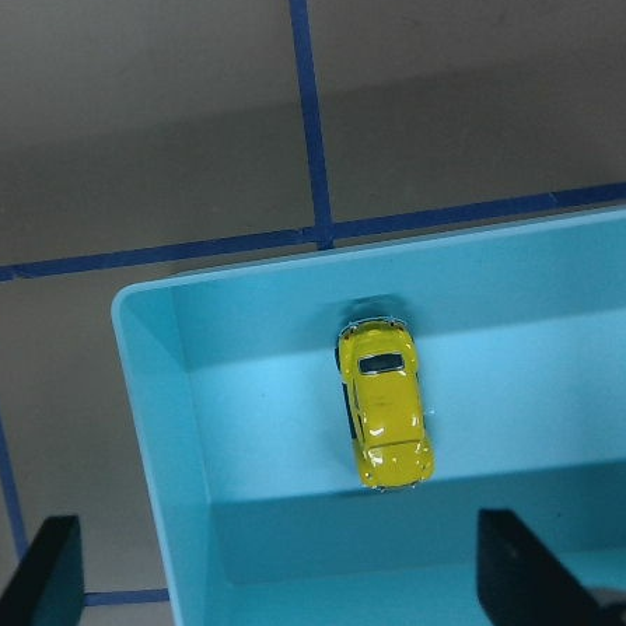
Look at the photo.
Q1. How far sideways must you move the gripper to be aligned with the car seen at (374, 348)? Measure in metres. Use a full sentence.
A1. The horizontal offset in the image from the tool tip to the car seen at (374, 348) is 0.07 metres right.

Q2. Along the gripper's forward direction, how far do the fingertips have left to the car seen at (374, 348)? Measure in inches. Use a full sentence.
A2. Only counting the approach direction, the car seen at (374, 348) is forward of the fingertip plane by 9 inches.

